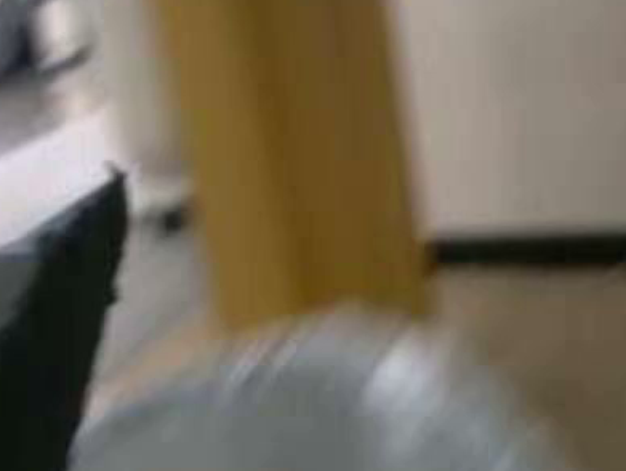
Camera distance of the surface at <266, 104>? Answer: 66.4 centimetres
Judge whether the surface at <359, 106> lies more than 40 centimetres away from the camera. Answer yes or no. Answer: Yes
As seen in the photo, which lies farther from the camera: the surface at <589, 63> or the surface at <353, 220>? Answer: The surface at <589, 63>
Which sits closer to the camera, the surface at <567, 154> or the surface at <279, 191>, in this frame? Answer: The surface at <279, 191>
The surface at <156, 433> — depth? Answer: 27.4 centimetres
